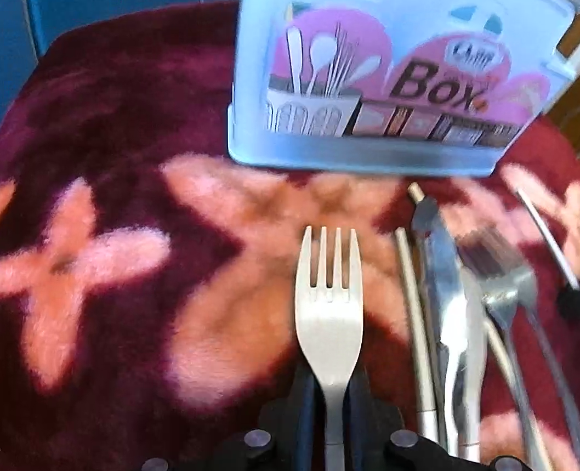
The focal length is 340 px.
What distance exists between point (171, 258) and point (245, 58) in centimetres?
9.4

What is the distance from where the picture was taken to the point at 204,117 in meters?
0.201

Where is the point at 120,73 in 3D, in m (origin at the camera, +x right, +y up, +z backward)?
(-0.137, 0.133, -0.223)

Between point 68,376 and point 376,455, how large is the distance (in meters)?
0.117

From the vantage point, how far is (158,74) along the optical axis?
0.224 metres

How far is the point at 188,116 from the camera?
199 mm

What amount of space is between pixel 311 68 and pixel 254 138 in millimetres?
52

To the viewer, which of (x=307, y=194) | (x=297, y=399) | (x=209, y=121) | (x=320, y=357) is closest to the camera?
(x=297, y=399)

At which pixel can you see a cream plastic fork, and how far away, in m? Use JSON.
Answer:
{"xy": [329, 301], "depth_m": 0.128}

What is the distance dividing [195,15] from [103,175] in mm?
235

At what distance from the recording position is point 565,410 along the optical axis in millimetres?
119

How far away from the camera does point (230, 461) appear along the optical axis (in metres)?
0.064

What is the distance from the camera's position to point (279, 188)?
6.78 inches

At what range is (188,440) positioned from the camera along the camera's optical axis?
10.1 cm

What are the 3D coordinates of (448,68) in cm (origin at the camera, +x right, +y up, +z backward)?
(7.0, 8.2, -13.2)

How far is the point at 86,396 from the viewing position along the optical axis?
0.102 meters

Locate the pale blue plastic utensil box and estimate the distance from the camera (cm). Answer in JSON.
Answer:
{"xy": [392, 71], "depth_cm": 13.5}

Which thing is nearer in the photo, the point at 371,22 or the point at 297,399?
the point at 297,399

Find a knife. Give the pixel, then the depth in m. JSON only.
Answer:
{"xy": [474, 318], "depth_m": 0.132}

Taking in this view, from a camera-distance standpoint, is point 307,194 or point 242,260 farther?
point 307,194
